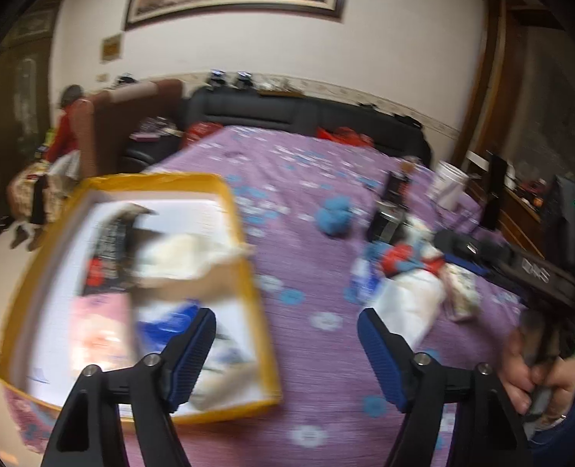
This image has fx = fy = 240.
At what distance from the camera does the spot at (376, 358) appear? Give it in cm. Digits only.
8.3

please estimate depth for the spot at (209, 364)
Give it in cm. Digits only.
13.4

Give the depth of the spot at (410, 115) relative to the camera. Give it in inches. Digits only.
61.1

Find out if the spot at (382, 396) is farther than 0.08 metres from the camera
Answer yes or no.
yes

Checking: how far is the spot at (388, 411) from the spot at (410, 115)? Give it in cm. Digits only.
201.1

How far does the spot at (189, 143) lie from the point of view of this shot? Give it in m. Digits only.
1.247

